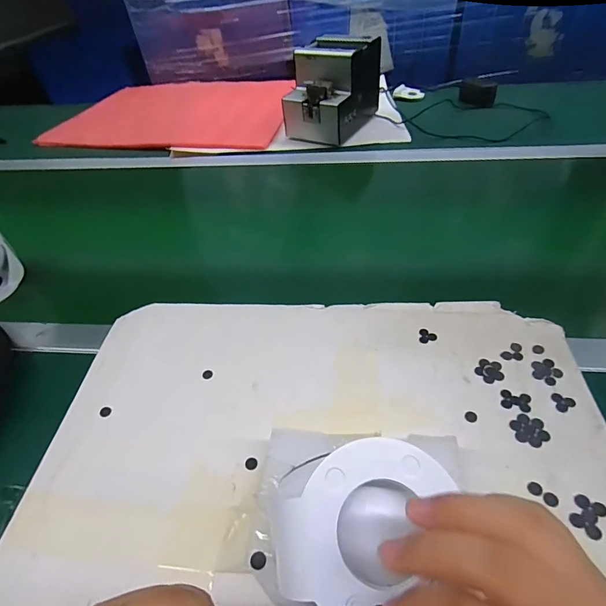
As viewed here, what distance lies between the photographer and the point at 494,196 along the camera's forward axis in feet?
3.69

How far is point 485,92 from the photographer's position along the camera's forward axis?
836mm

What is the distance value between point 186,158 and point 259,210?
516mm

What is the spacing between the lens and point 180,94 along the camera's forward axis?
107.5 cm

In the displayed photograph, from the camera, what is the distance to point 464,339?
16.26 inches

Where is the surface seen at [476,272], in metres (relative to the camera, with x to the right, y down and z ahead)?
(0.518, -0.091, 1.172)

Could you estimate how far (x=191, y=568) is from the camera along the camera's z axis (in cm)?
29.0

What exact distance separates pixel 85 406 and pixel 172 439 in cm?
9.9

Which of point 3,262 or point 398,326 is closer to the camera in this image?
point 398,326

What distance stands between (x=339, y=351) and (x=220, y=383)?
0.13m

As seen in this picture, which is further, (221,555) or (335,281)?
(335,281)

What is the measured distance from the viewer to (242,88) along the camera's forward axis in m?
1.05

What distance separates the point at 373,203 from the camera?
1.31 m

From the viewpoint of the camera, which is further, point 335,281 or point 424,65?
point 335,281

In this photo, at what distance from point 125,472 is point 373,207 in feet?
3.76

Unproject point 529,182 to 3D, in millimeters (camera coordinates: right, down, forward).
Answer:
(596, -318, 1032)

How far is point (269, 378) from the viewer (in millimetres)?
396

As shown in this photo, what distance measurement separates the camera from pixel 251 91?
40.78 inches

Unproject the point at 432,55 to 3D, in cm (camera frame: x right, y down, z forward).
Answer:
(33.3, -63.9, 101.0)

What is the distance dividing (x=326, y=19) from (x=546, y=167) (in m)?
0.66

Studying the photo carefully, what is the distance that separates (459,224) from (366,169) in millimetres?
345

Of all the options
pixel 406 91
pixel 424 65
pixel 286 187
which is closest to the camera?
pixel 406 91

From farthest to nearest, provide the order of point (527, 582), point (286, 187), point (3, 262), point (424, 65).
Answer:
1. point (286, 187)
2. point (424, 65)
3. point (3, 262)
4. point (527, 582)
